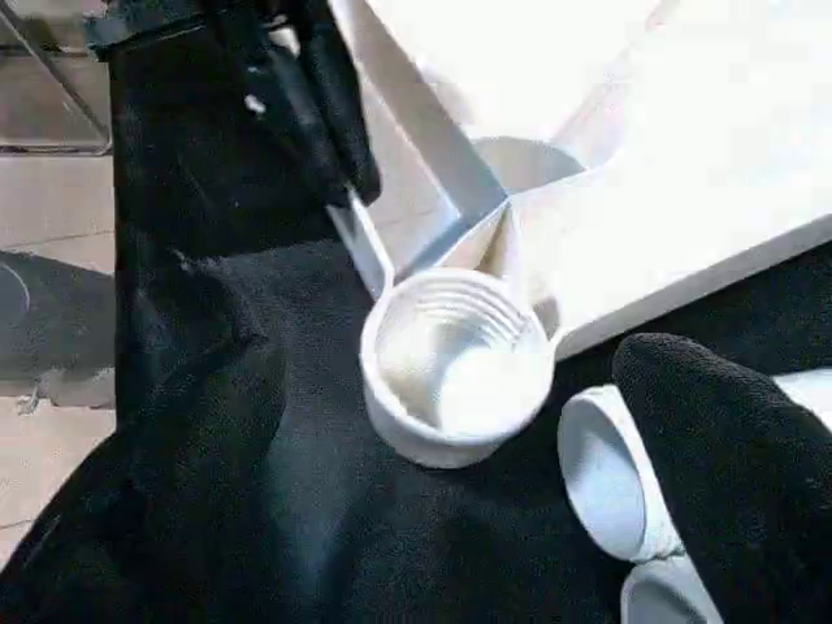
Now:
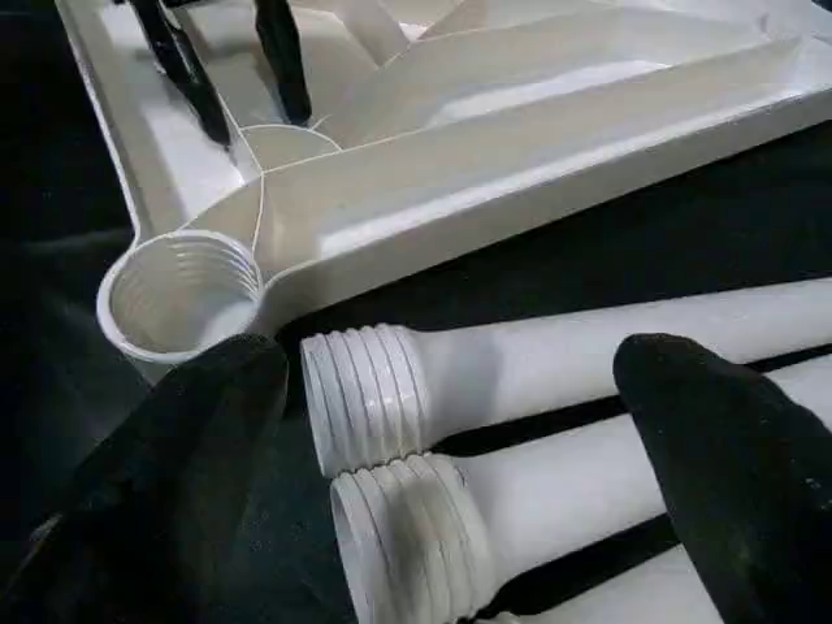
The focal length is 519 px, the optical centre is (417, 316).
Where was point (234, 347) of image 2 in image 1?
on the gripper
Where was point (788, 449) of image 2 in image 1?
on the gripper
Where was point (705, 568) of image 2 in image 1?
on the gripper
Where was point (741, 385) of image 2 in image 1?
on the gripper
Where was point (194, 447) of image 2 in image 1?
on the gripper
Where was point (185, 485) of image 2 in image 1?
on the gripper
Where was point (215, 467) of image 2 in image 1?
on the gripper
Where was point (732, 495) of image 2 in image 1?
on the gripper
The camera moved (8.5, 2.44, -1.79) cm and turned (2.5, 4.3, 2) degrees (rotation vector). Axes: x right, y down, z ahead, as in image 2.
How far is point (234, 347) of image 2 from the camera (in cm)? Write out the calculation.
In image 1: it moves with the camera, so can't triangulate
Depth by eye ≈ 8.7 cm
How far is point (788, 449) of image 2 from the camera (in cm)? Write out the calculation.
In image 1: it moves with the camera, so can't triangulate
Depth by eye ≈ 7.0 cm
